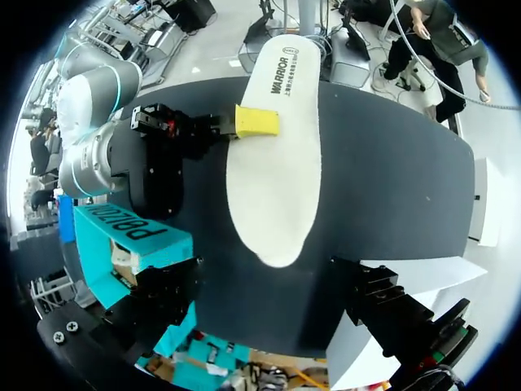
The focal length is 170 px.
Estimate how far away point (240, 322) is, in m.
0.34
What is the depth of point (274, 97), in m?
0.14
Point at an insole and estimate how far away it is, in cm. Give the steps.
Pixel: (273, 163)
Endpoints: (228, 151), (320, 151)
Apparent size = 320 − 228 = 92 px
Actual size ≈ 8.1 cm
Distance from the camera = focal length × actual size / apparent size = 170 × 8.1 / 92 = 15.0 cm
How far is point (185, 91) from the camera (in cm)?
34.1
